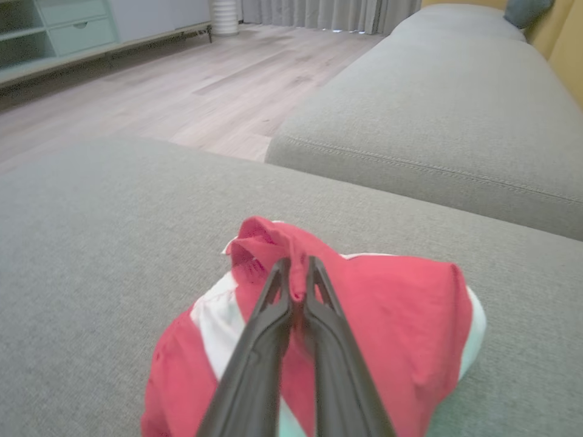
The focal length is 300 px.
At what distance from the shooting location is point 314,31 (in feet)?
10.695

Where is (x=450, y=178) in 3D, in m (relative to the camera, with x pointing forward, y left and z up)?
(0.425, -0.226, 0.057)

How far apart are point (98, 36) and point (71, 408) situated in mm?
2429

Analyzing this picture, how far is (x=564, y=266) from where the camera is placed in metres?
0.226

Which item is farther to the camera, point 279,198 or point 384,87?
point 384,87

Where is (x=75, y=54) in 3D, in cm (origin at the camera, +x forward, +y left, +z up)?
(183.1, 129.4, 97.9)

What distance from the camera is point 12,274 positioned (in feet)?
0.740

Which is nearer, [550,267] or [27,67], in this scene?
[550,267]

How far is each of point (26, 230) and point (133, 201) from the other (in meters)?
0.095

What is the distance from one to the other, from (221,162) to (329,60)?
2.230 m

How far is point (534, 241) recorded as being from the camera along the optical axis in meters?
0.256

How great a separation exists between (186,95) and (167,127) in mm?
418

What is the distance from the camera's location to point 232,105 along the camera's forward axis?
158.5cm

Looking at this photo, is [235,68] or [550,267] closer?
[550,267]

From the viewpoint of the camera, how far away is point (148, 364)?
0.543 feet

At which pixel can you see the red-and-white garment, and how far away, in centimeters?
(391, 316), 11.8 centimeters

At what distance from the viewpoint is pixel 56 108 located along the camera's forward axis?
1.603 meters

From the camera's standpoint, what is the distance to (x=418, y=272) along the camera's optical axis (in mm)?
135
